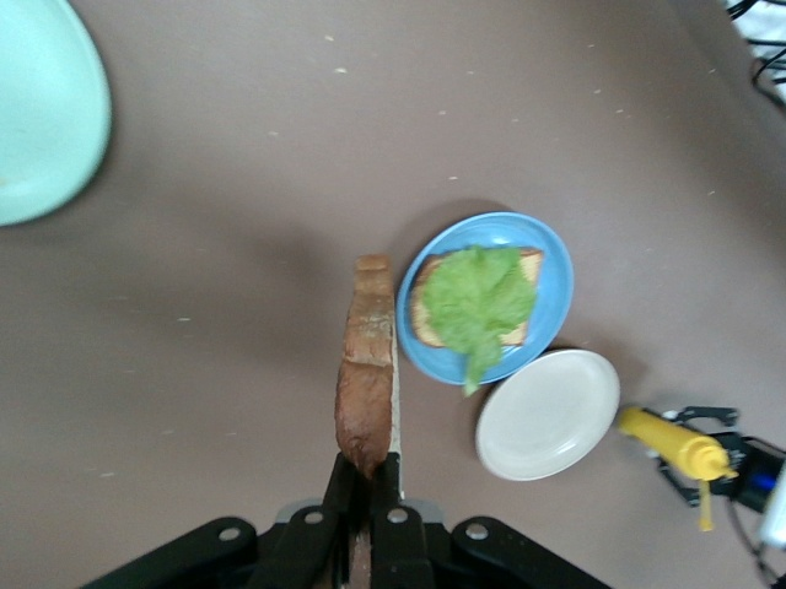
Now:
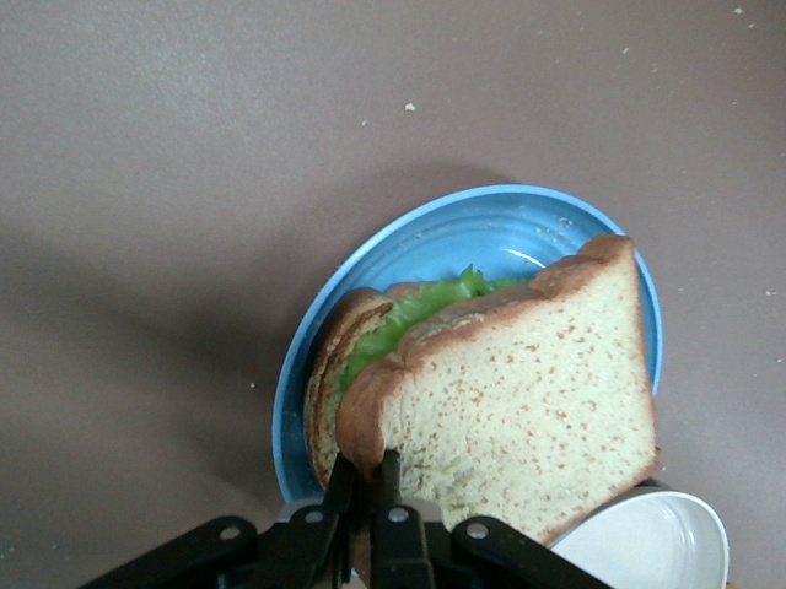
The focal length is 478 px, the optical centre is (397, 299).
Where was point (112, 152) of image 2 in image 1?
[341, 208]
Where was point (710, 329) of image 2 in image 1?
[611, 268]
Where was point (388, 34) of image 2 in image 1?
[444, 150]
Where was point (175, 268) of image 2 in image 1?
[359, 248]
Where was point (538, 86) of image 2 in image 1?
[511, 161]
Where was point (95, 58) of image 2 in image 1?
[337, 175]
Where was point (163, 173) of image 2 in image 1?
[357, 213]
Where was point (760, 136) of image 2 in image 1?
[637, 168]
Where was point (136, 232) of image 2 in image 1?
[347, 236]
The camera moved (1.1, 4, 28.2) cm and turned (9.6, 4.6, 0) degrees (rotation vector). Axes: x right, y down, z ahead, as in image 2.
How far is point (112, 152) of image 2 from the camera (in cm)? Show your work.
In image 1: (341, 208)
Lens distortion: small
With the camera's turn undone = (341, 208) rotated by (-9.6, -4.6, 0) degrees = (303, 289)
Disparity in x = 303 - 112 = 191 px
Pixels from centre = 303 - 397 = -94 px
Depth = (focal length * move right - pixels from centre * move ahead) / disparity = (478 * 1.1 - (-94) * 28.2) / 191 = (525.8 - (-2650.8)) / 191 = 3176.6 / 191 = 16.6 cm
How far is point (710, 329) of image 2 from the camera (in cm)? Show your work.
In image 1: (611, 268)
Lens distortion: small
With the camera's turn undone = (611, 268) rotated by (-9.6, -4.6, 0) degrees = (567, 348)
Disparity in x = 567 - 710 = -143 px
Pixels from centre = 567 - 397 = 170 px
Depth = (focal length * move right - pixels from centre * move ahead) / disparity = (478 * 1.1 - 170 * 28.2) / (-143) = (525.8 - 4794) / (-143) = -4268.2 / (-143) = 29.8 cm
